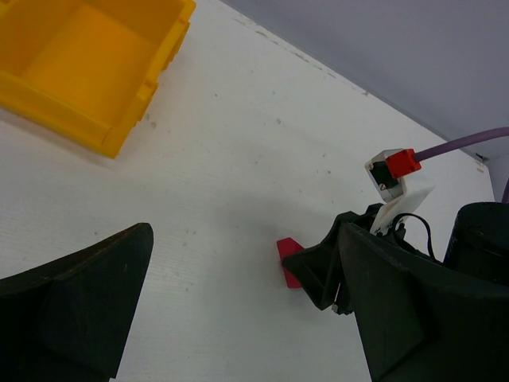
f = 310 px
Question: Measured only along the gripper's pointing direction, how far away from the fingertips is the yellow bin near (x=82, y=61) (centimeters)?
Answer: around 23.8 cm

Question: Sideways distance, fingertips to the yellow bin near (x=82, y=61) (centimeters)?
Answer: left by 17.6 cm

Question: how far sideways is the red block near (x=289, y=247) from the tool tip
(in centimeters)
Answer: right by 4.4 cm

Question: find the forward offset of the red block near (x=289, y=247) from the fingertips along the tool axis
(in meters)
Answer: around 0.115 m

